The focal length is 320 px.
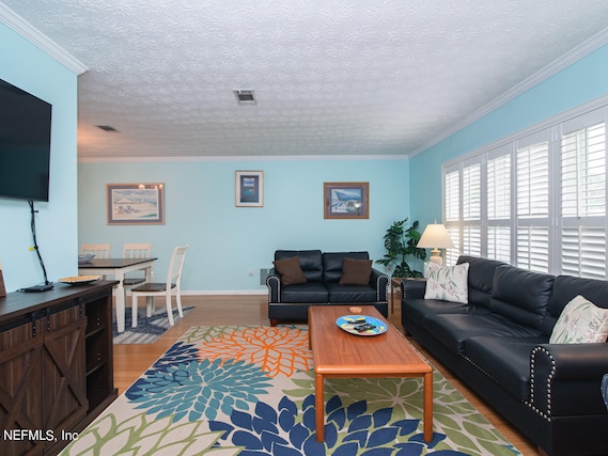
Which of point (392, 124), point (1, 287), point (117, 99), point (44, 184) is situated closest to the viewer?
point (1, 287)

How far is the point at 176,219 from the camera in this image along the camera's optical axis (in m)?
5.73

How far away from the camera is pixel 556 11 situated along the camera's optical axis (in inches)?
76.2

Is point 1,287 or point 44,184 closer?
point 1,287

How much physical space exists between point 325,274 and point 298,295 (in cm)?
87

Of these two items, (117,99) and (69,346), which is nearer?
(69,346)

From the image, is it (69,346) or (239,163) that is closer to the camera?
(69,346)

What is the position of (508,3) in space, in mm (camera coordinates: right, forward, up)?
(1201, 1864, 1320)

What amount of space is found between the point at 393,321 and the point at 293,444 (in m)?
2.70

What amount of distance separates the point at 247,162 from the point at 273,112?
2.22 m

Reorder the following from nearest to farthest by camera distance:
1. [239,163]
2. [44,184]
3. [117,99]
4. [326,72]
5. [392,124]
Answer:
1. [44,184]
2. [326,72]
3. [117,99]
4. [392,124]
5. [239,163]

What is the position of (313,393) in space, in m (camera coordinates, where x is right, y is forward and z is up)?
(0.07, 2.36, -1.24)

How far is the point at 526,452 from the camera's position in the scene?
176 centimetres

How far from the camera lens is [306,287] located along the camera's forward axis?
4176mm

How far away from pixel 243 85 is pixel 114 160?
3969 millimetres

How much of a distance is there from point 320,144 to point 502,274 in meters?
3.14

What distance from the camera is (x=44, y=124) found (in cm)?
209

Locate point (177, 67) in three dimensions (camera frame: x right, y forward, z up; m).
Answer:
(-1.03, 2.59, 1.32)

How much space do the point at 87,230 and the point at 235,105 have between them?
4195 mm

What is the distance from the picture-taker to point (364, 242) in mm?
5795

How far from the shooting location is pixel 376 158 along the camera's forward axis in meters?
5.78

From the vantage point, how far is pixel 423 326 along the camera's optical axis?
9.89 feet

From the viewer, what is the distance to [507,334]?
238 centimetres
